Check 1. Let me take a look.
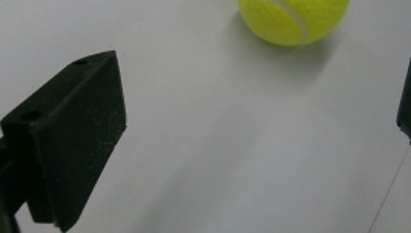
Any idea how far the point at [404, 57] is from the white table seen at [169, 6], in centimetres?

about 16.5 cm

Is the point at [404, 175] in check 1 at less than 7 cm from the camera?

nope

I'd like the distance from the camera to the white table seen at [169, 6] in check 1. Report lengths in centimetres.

about 21.7 cm

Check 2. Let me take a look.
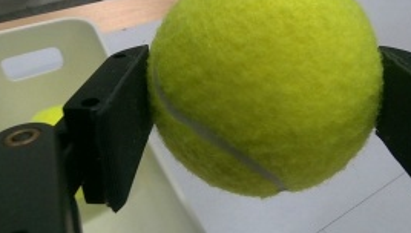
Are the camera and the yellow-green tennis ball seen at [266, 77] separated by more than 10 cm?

nope

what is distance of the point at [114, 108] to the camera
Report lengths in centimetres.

about 7.8 cm

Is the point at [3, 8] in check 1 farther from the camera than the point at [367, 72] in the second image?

yep

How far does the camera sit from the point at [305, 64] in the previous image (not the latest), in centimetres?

about 20.5 cm

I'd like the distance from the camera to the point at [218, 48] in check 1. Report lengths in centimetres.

about 20.4 cm

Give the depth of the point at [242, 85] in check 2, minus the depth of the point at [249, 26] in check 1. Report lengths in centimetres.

-12.9 cm

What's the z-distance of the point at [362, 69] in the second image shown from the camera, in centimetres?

about 6.9 cm

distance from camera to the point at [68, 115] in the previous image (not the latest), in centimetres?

about 7.5 cm

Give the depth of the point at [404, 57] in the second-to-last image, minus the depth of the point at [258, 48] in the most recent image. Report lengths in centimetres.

15.4 cm

